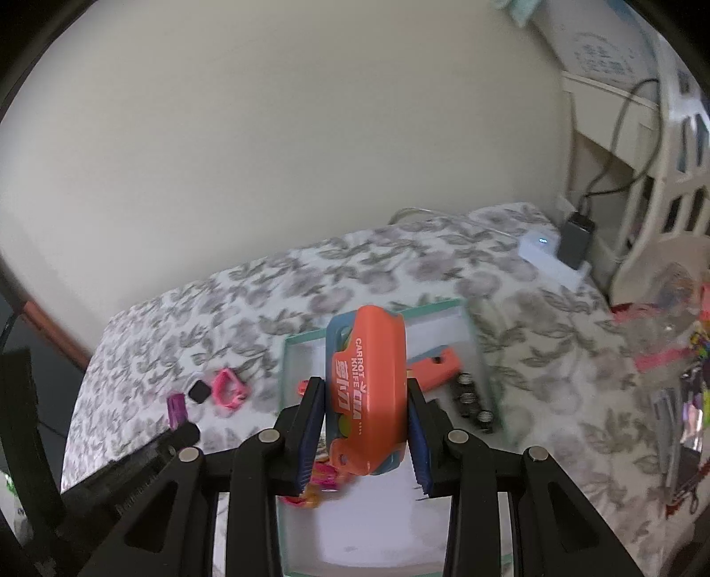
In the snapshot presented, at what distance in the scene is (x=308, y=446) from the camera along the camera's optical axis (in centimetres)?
7.7

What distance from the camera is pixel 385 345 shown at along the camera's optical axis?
0.334 feet

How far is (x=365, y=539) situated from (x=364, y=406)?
0.220 metres

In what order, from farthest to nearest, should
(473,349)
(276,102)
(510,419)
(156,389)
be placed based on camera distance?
(156,389) > (276,102) > (473,349) > (510,419)

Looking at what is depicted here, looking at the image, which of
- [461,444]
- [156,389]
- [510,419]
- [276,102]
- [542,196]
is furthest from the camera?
[542,196]

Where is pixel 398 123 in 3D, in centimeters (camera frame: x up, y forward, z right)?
(32.1, 37.9, 6.6)

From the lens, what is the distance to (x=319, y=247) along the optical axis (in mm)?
504

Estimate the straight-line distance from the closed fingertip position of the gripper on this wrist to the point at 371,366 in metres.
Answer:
0.035

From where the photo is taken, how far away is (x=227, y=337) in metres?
0.428

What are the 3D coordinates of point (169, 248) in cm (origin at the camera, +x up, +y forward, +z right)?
(16.0, 54.4, -47.2)

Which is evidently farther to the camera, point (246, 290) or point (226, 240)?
point (226, 240)

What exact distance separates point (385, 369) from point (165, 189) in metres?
0.616

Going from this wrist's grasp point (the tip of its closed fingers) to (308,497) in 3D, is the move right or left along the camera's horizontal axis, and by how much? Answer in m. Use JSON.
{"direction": "left", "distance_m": 0.051}

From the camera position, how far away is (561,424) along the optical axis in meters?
0.217

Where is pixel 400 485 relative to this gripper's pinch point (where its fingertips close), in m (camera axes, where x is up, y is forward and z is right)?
(-0.136, 0.103, 0.039)

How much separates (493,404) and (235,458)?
0.252m

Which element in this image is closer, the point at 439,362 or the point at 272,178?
the point at 439,362

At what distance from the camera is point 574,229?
25.5 cm

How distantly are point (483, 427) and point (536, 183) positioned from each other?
0.503 metres

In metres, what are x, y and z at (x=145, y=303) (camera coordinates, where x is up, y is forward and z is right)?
(0.027, 0.620, -0.630)

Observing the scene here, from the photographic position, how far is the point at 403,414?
0.096 m

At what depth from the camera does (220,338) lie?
0.432 meters

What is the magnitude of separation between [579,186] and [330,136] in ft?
1.765

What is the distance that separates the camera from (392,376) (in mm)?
99

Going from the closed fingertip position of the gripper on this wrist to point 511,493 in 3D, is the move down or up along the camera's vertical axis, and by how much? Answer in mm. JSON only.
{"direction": "down", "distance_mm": 17}

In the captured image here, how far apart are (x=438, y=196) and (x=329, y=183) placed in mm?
210

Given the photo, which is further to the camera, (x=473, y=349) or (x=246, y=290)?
(x=246, y=290)
